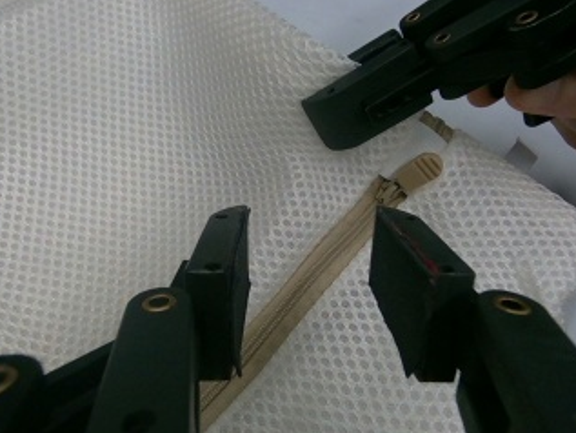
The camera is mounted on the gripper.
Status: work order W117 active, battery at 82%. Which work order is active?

The active work order is W117.

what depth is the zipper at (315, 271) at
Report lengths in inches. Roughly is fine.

6 inches

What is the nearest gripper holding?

Nothing; its jaws are open

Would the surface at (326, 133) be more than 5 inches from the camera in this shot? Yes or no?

yes

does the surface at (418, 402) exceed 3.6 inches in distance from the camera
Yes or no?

yes

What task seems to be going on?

The grippers seem to be opening or closing a zipper on a white mesh bag.

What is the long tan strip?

A zipper

